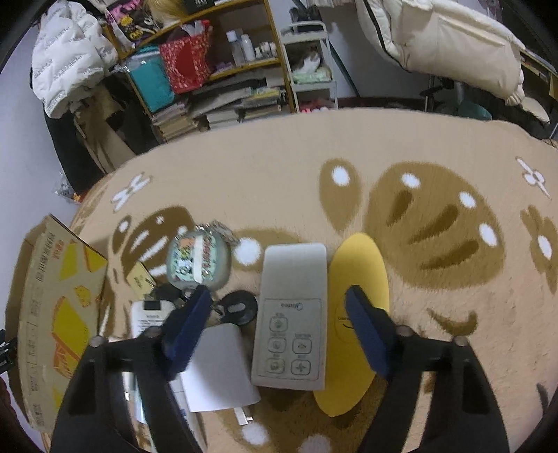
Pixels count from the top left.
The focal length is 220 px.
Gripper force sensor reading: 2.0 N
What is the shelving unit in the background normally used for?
Storing and organising things

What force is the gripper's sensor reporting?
The gripper's force sensor is reporting 2.0 N.

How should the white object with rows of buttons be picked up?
Grip it gently by its two long sides so that the buttons aren't pressed.

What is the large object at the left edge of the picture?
It is an open cardboard box with yellow markings on it.

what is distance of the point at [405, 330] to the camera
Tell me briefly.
Roughly 2.7 in from the viewpoint.

